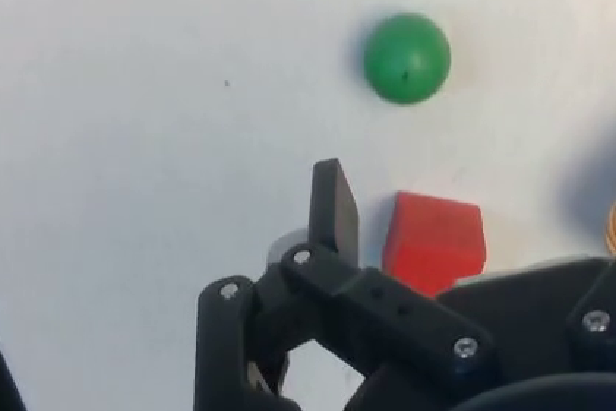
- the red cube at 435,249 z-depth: 478 mm
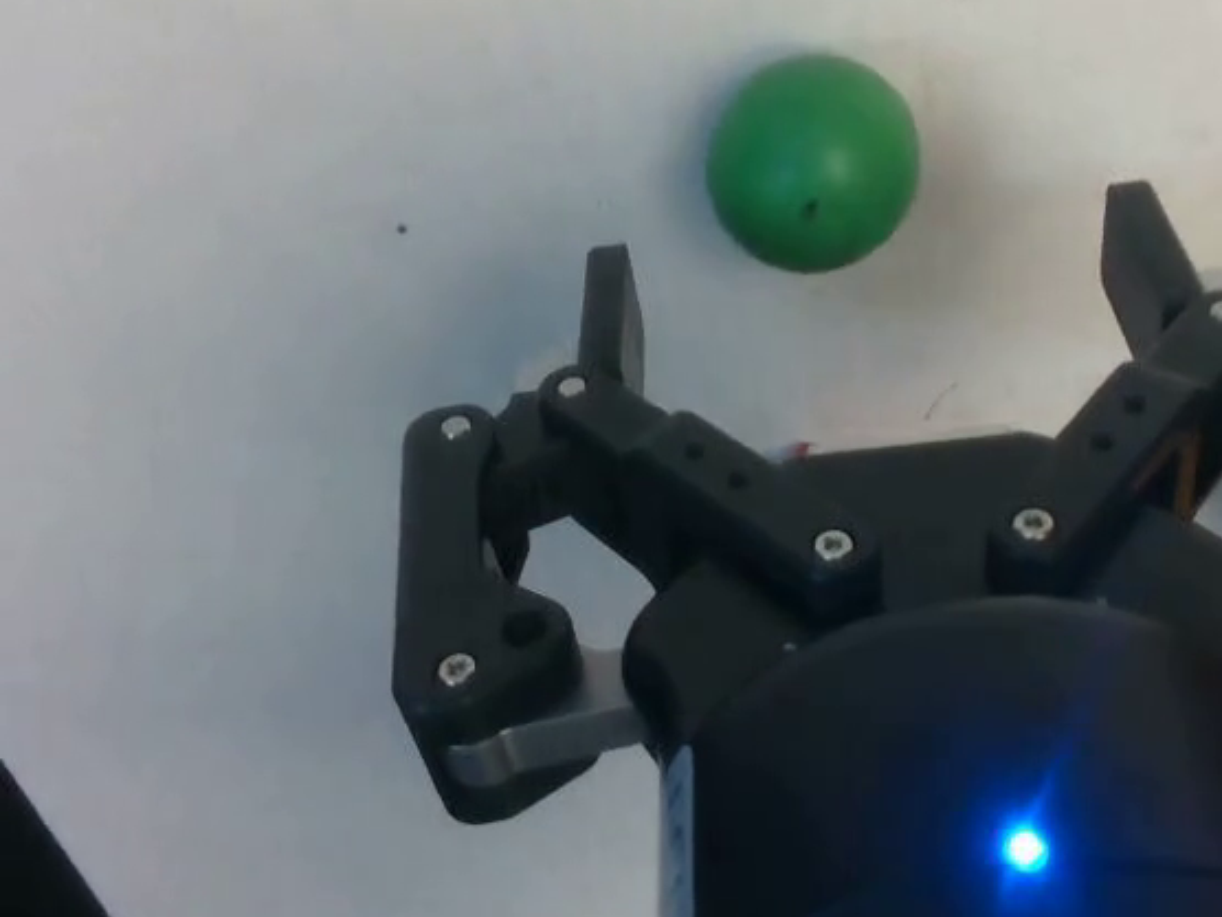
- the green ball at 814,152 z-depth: 255 mm
